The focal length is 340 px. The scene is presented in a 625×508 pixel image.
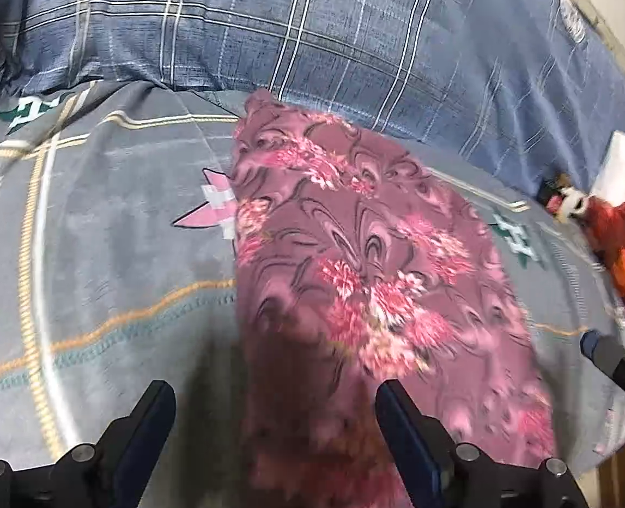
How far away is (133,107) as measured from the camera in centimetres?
26.4

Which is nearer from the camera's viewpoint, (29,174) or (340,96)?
(29,174)

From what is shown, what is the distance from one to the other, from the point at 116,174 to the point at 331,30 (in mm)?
276

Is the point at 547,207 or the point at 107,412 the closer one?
the point at 107,412

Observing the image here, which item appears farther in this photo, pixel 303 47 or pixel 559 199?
pixel 559 199

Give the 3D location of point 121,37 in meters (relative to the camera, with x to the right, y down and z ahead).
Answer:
(-0.208, -0.261, 0.281)

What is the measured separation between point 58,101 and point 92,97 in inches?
1.84

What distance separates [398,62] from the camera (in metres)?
0.36

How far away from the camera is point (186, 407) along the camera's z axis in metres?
0.14

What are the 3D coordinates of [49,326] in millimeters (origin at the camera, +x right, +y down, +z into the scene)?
(-136, 33, 132)

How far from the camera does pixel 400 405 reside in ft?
0.30

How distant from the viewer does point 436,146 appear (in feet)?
1.50

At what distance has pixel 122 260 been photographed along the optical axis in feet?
0.55

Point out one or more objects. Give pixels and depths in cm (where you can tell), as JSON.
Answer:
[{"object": "grey bedspread", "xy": [90, 266], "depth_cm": 15.8}, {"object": "pink flowered cloth", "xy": [363, 332]}, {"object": "blue plaid blanket", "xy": [346, 25], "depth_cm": 31.3}]

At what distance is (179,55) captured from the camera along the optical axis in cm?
31.2

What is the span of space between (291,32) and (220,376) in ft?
1.14

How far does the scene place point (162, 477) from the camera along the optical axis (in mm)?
114

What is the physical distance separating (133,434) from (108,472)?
1.6cm
